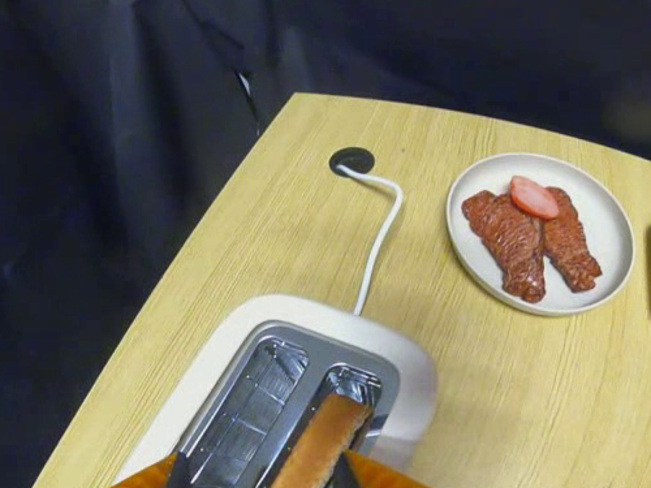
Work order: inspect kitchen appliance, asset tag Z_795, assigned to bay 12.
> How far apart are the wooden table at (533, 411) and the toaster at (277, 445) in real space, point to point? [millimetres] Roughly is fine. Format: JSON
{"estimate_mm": 244}
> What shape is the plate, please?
The plate is round.
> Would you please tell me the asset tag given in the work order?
Z_795
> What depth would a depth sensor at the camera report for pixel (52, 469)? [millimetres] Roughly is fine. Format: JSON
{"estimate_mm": 330}
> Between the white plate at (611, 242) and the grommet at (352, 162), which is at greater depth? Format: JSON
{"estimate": "grommet"}
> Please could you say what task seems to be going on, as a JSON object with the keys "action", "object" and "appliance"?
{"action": "inserting or removing", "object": "slice of bread", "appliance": "toaster"}
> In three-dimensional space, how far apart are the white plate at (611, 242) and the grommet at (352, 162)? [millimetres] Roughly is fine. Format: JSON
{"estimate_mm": 330}
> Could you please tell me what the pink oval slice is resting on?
The pink oval slice is resting on the brown pieces that look like meat.
